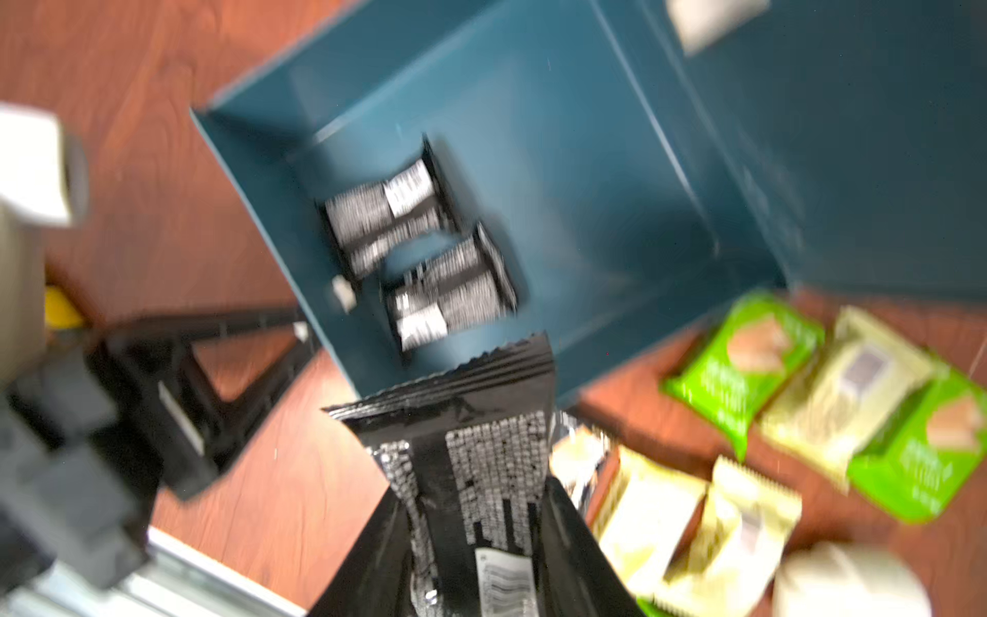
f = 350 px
The black packet at (457, 292) is where the glossy green packet at (766, 341) has to end up. Which way does it move, left or right?
=> left
Is the 8.2 cm opening of the gripper wide enough for the black packet at (457, 292)?
=> Yes
